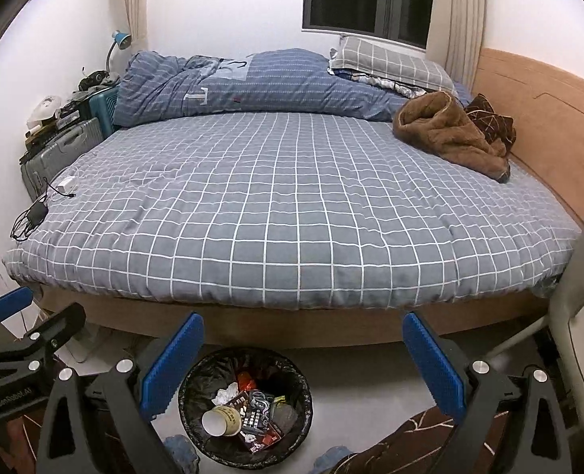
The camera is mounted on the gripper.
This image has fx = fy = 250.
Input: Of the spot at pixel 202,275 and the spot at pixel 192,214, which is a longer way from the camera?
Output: The spot at pixel 192,214
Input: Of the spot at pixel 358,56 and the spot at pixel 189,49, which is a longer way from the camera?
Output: The spot at pixel 189,49
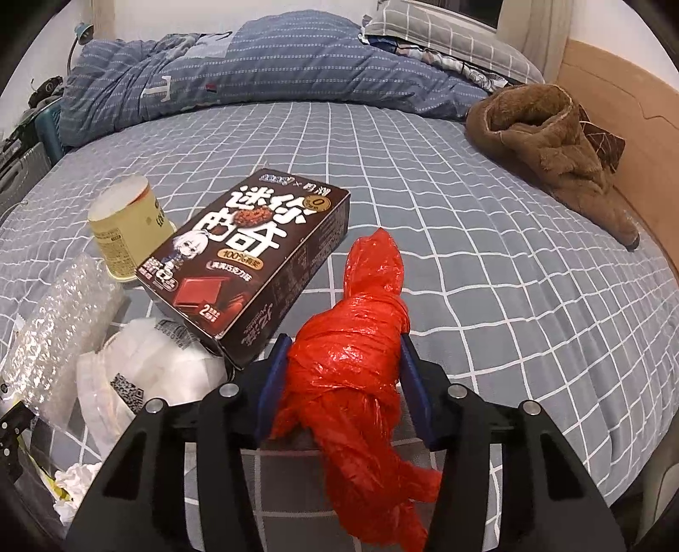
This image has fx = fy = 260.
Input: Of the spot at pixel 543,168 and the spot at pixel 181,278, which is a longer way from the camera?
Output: The spot at pixel 543,168
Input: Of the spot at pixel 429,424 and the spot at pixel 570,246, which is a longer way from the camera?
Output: The spot at pixel 570,246
